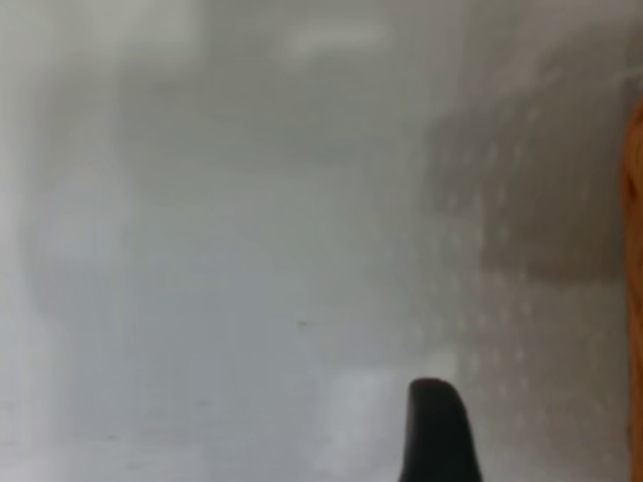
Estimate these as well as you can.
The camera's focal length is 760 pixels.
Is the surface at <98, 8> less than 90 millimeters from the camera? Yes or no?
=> no
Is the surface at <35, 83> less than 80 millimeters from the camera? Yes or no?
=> no
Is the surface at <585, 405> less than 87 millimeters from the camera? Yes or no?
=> no
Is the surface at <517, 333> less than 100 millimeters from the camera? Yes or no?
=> no
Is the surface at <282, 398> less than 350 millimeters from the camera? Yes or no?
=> yes
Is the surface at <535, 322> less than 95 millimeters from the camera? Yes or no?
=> no
